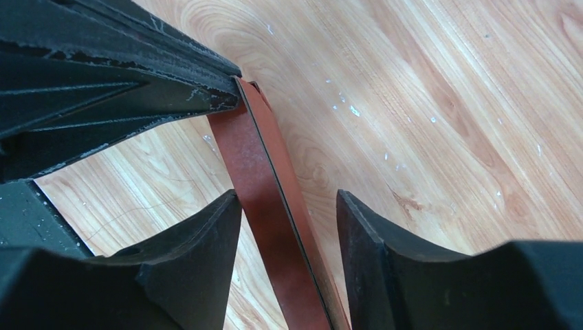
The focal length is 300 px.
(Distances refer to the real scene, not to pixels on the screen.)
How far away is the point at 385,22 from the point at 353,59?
32mm

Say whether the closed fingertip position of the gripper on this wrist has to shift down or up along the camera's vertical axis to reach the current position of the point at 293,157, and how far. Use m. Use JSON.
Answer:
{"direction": "up", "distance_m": 0.022}

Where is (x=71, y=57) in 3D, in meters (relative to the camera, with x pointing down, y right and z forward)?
(-0.022, -0.046, 0.062)

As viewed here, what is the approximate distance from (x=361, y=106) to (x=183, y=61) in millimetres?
140

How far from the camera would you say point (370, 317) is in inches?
3.46

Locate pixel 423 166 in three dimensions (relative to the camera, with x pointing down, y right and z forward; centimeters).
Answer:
(0.2, 9.3, 20.2)

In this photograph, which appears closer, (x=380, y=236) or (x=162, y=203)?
(x=380, y=236)

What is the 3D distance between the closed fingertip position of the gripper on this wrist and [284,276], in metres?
0.04

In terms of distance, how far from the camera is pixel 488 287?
40 mm

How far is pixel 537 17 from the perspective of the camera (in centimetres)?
19.3

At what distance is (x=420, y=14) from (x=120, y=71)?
0.19 meters

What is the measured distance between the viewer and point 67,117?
0.09 meters

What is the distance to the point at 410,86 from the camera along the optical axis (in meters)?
0.20

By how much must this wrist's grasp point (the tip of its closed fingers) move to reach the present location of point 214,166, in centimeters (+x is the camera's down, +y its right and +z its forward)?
(-1.6, -4.5, 5.7)

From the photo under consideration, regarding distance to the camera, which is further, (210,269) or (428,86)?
(428,86)

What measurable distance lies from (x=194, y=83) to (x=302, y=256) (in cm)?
7.9

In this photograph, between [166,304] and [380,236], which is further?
[380,236]

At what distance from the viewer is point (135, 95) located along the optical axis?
0.290 ft

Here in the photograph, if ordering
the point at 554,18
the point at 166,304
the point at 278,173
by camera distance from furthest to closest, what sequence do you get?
the point at 554,18 > the point at 278,173 > the point at 166,304

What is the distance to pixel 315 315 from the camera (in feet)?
0.41

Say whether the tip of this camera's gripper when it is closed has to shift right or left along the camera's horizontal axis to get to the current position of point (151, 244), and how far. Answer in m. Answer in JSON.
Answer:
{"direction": "left", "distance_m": 0.033}

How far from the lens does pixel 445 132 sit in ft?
0.66

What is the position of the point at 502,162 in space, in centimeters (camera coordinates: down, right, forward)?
(0.0, 14.7, 20.1)

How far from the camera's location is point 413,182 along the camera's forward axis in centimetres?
20.3

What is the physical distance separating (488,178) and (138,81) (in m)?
0.22

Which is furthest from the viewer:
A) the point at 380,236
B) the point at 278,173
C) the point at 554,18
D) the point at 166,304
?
the point at 554,18

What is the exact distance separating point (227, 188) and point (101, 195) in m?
0.09
